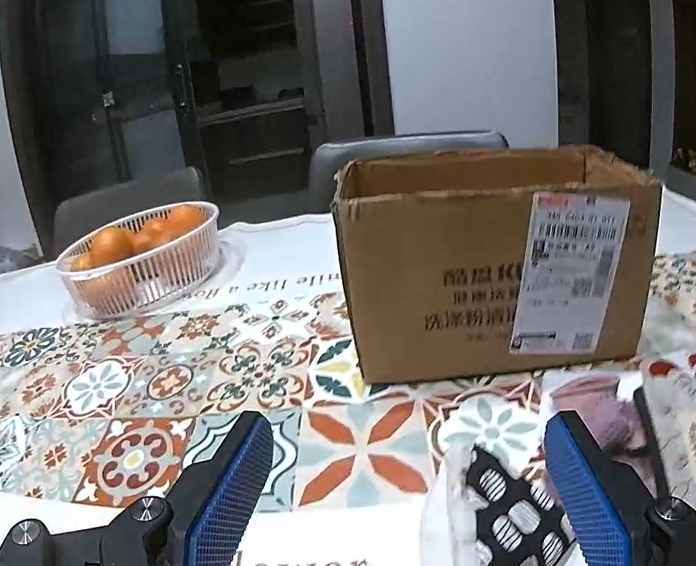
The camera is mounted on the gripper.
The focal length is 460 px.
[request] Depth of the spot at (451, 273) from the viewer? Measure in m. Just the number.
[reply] 0.31
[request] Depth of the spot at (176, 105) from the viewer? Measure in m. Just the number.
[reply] 1.56
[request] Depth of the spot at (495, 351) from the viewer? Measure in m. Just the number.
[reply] 0.33
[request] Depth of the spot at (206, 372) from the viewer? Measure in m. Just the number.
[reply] 0.41
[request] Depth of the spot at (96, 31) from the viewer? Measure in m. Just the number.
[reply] 1.44
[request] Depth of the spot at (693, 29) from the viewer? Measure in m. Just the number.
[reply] 1.78
